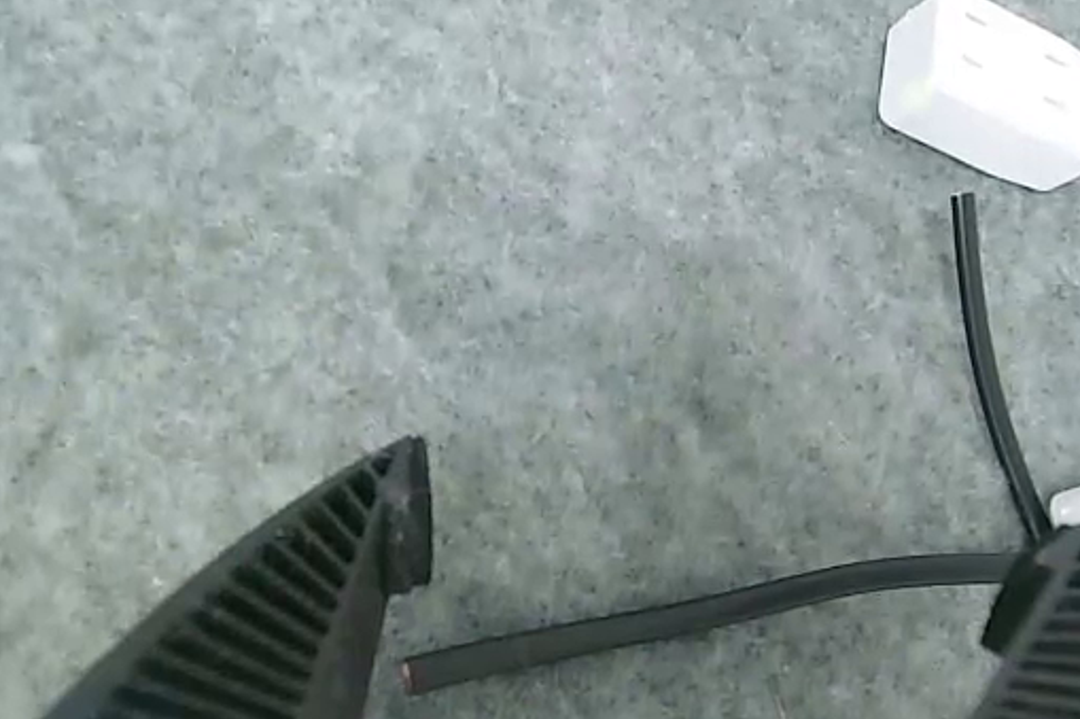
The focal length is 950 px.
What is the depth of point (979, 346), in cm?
19.9
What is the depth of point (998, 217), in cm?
21.7
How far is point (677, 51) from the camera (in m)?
0.203
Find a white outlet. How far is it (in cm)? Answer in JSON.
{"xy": [996, 85], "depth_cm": 20.7}
